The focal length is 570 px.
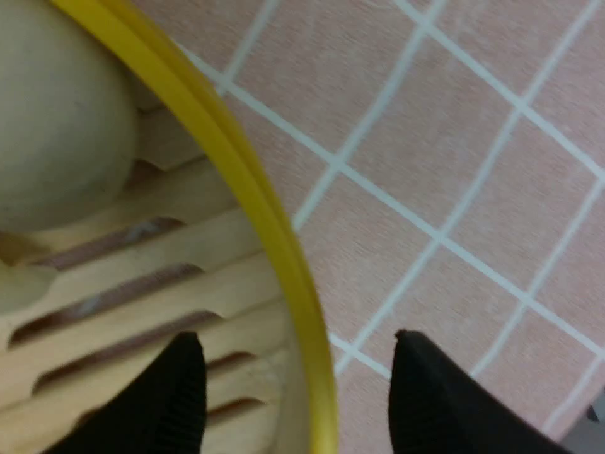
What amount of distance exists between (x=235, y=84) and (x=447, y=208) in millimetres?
77

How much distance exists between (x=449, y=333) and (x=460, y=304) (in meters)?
0.011

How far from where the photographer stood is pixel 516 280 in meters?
0.197

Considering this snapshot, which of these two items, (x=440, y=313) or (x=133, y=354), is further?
(x=440, y=313)

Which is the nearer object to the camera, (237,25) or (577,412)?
(237,25)

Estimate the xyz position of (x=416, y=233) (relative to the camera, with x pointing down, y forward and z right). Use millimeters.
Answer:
(2, 182, 36)

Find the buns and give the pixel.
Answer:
(2, 114)

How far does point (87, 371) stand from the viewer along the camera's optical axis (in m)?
0.149

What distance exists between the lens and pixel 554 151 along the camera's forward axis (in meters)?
0.185

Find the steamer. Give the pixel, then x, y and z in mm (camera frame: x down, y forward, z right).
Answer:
(236, 157), at (-13, 107, -13)

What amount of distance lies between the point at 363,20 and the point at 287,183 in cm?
5.0

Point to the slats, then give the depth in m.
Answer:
(148, 251), 0.143 m

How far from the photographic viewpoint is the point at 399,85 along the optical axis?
0.546 ft

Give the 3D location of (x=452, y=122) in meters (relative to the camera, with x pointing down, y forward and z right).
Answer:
(-0.031, 0.174, 0.045)

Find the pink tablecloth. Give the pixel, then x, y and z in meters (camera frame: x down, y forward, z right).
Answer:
[449,157], at (-0.021, 0.177, 0.045)

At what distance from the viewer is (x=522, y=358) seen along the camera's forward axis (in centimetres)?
20.7

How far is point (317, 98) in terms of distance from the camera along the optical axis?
161mm

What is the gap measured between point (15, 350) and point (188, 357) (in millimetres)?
67

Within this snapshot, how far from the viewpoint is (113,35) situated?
9.7 centimetres

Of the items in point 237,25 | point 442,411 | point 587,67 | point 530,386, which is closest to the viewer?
point 442,411

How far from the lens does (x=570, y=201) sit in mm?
192
